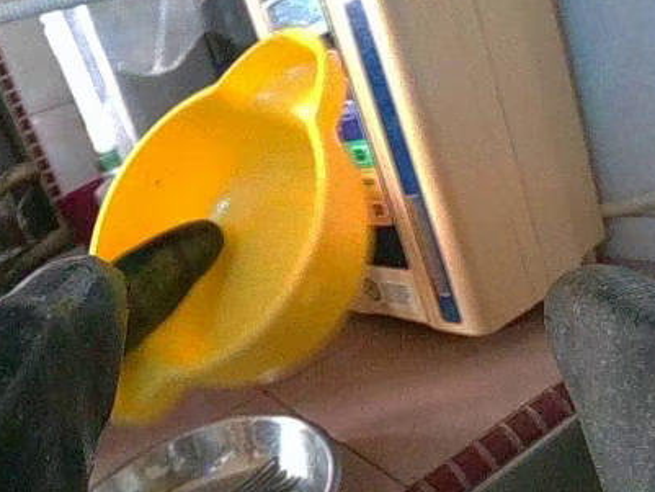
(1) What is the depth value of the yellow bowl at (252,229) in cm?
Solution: About 27.0 cm
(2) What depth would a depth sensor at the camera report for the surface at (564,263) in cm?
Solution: About 44.1 cm
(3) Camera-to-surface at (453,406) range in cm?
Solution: About 38.7 cm
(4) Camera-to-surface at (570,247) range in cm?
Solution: About 44.7 cm
